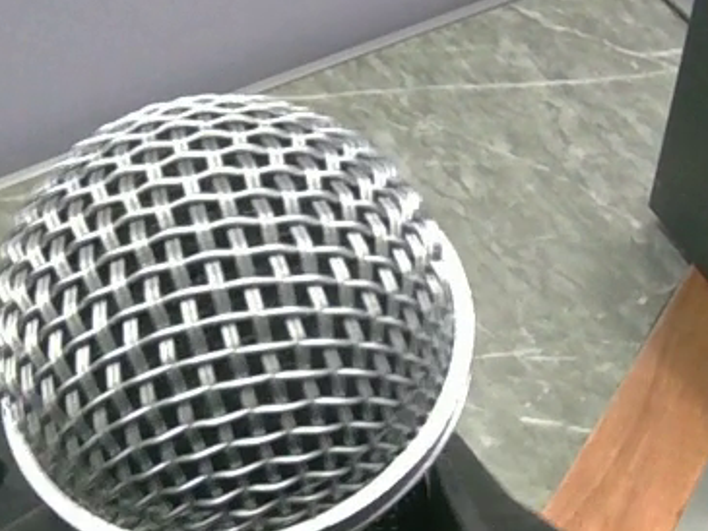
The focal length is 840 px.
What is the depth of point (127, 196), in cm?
8.9
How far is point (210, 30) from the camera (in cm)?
61.3
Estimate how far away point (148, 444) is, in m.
0.087
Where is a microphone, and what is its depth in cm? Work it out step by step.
Location: (233, 326)
Edge pixels: (3, 405), (445, 443)
Apparent size = sqrt((445 - 3)^2 + (443 - 405)^2) = 444 px
Real size ≈ 4.8 cm
Distance = focal length * real size / apparent size = 840 * 4.8 / 444 = 9.1 cm
